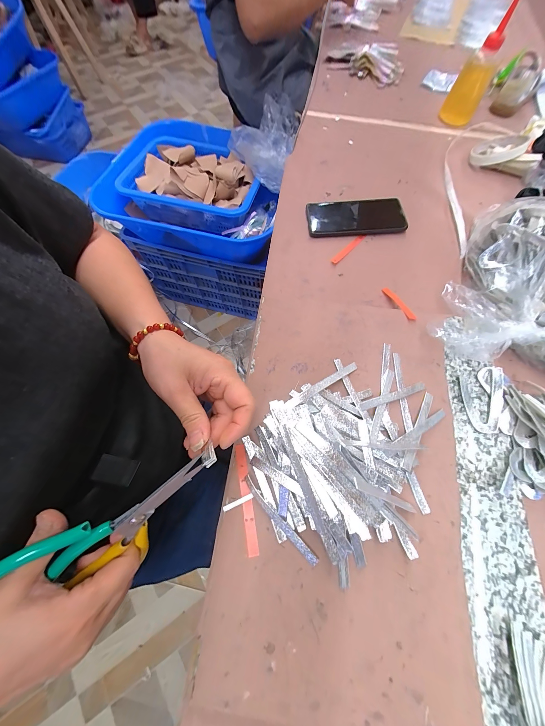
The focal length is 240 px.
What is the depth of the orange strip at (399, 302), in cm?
33.6
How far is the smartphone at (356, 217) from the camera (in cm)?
41.2
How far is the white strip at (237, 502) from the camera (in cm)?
23.9
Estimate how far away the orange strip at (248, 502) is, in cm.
24.2
